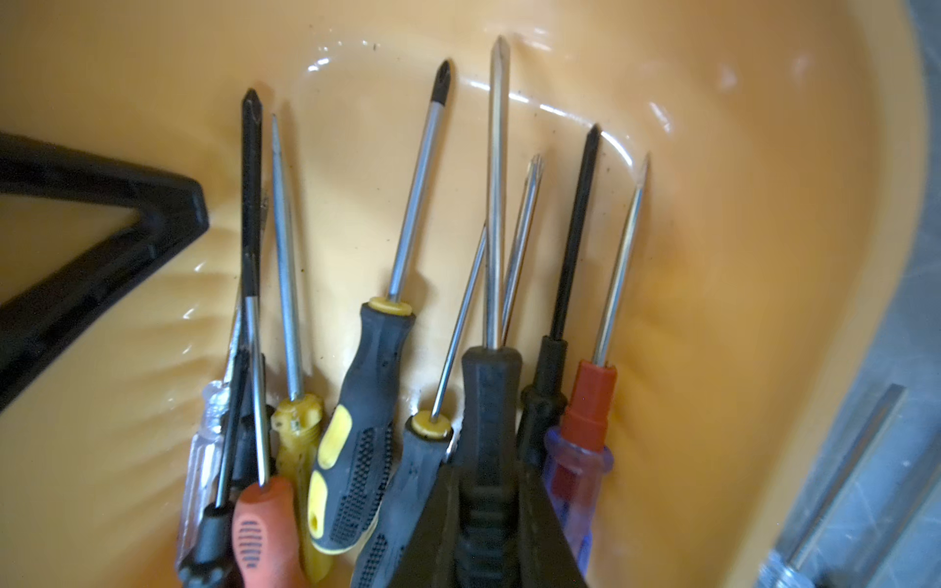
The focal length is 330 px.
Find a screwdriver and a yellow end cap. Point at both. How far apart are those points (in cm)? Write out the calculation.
Screwdriver: pixel (354, 454), depth ≈ 10.7 cm
Yellow end cap: pixel (429, 429), depth ≈ 11.3 cm
Offset across the image ≈ 2.4 cm
Depth offset = 11.3 - 10.7 = 0.6 cm
Straight-line distance = √(offset across the image² + depth offset²) = √(2.4² + 0.6²) = 2.5 cm
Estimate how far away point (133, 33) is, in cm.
7.9
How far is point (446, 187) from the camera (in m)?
0.113
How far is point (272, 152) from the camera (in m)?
0.112
